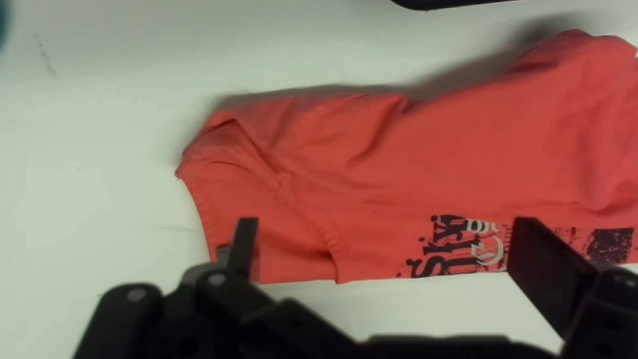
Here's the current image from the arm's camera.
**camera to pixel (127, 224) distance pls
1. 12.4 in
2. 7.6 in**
1.

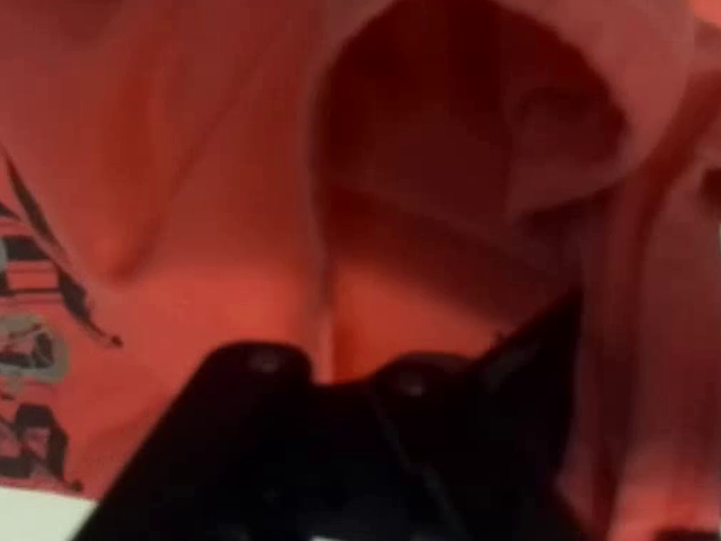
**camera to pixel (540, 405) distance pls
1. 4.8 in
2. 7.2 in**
1.

